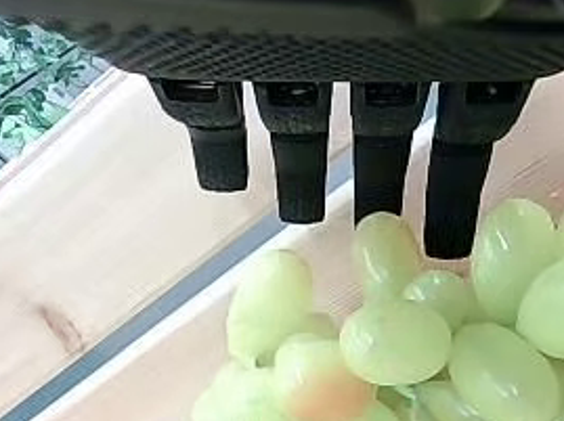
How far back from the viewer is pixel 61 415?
25.9 cm

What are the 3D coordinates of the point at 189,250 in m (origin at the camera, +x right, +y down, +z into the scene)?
(-0.033, 0.015, 0.230)

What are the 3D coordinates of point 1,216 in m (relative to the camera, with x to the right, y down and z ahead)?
(-0.095, 0.003, 0.225)

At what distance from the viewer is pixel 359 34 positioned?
6.4 cm

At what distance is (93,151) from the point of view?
0.708 feet

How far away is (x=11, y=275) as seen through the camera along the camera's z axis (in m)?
0.234

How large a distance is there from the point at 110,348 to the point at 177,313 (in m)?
0.032

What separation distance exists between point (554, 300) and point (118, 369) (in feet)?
0.563

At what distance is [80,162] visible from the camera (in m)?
0.217

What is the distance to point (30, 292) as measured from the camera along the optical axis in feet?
0.779

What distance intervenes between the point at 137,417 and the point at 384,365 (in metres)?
0.151

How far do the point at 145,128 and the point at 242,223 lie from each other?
0.045 m

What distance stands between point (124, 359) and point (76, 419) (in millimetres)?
39

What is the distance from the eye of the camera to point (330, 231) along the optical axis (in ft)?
0.624

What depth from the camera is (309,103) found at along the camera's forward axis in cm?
12.5

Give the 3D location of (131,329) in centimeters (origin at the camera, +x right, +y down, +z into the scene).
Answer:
(-5.7, 4.6, 24.3)

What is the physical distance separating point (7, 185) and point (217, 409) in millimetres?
109

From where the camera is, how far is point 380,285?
0.508 feet
